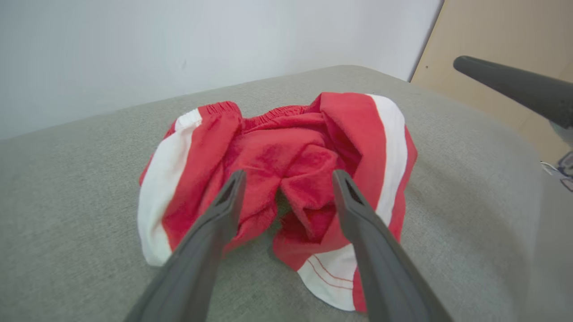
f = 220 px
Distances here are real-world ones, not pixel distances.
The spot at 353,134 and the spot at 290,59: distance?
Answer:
roughly 56.5 centimetres
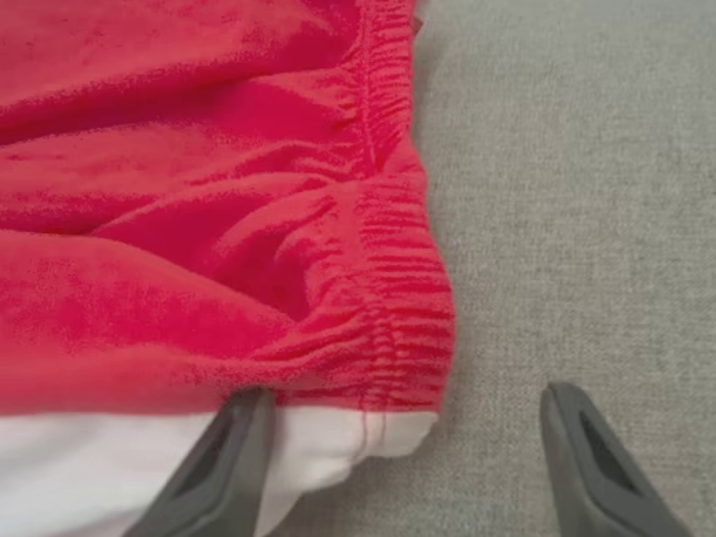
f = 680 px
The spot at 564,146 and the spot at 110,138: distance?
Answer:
roughly 11.5 centimetres
